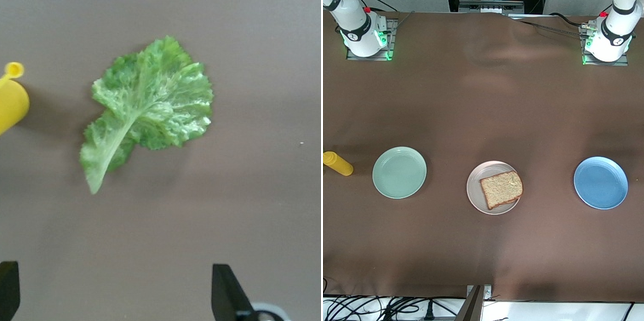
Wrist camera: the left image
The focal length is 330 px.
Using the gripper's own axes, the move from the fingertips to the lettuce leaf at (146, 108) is 2 centimeters to the right, 8 centimeters up and 18 centimeters forward.
